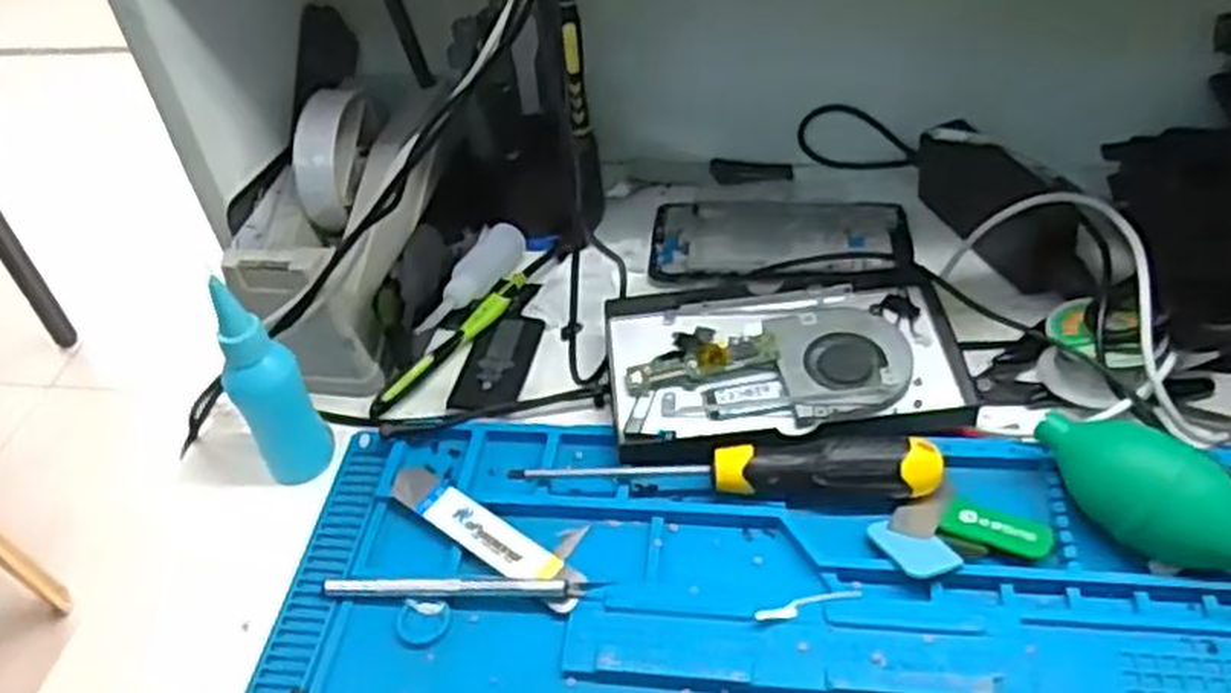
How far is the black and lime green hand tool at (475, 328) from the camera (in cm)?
57.2
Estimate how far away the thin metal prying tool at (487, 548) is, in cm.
47.2
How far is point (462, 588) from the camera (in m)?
0.446
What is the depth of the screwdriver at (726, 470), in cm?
47.0
